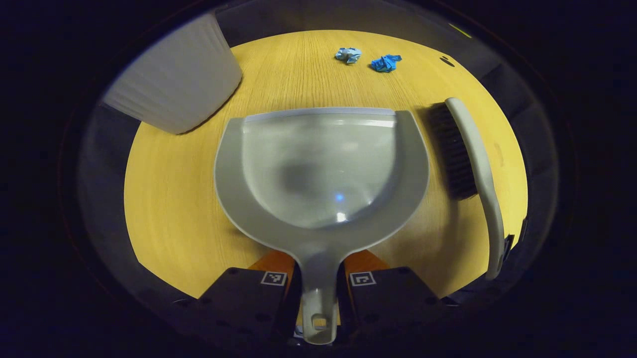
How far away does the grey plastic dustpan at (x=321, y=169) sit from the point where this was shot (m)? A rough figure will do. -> 0.15 meters
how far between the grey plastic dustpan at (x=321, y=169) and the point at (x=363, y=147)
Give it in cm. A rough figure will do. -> 5 centimeters
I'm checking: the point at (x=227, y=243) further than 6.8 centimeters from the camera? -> Yes
